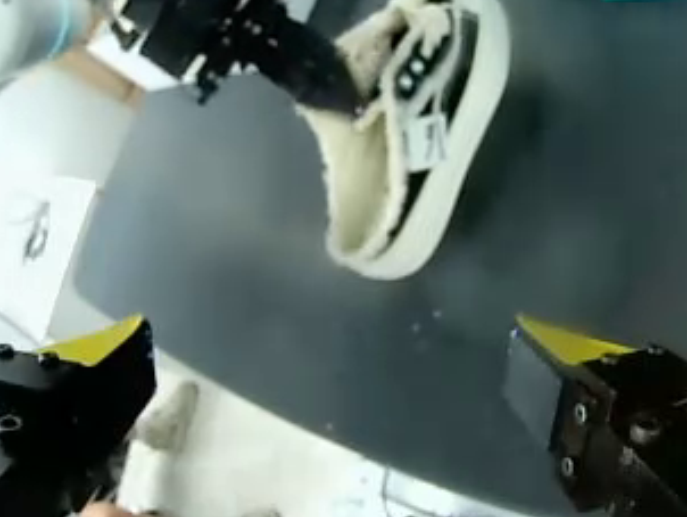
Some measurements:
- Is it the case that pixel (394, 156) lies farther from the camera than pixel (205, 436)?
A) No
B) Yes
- A
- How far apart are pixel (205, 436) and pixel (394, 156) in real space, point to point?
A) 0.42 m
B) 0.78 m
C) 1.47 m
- C
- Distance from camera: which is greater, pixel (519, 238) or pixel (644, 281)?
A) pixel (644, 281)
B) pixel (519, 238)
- B
